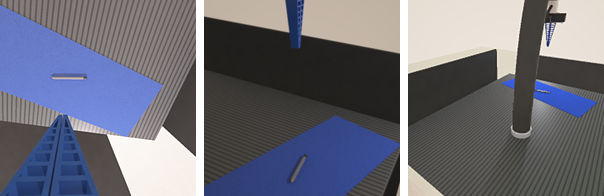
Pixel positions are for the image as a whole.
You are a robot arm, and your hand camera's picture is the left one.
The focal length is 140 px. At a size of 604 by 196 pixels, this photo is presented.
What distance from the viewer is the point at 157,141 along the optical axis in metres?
1.797

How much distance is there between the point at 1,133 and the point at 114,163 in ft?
2.365

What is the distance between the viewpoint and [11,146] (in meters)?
0.716

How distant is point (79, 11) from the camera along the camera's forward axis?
0.357 metres

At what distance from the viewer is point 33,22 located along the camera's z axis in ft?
1.118

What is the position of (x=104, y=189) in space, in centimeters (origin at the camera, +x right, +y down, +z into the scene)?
(2.7, 43.7, 66.5)

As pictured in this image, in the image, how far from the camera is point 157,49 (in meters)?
0.440

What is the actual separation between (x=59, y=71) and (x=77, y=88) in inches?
3.00

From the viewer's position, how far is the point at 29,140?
2.636 feet

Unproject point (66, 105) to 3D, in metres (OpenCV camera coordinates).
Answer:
(-0.109, 0.026, 0.449)

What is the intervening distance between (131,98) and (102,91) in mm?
103

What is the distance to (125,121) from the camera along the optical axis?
1.699 feet

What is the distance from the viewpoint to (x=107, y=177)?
28.85 inches

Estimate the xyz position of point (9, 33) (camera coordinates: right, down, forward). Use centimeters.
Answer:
(-23.9, -17.6, 33.7)

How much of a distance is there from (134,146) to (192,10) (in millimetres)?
1588

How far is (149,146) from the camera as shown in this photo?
1.803 m
